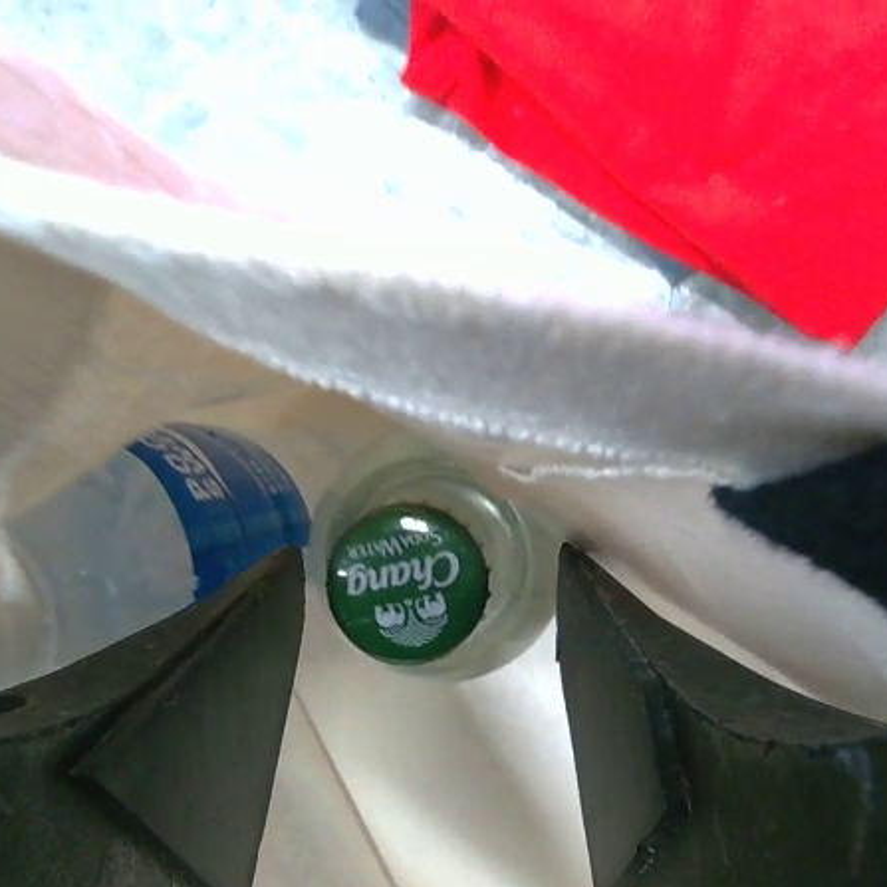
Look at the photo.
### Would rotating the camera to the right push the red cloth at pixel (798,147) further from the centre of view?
no

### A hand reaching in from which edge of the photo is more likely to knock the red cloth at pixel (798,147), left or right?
right

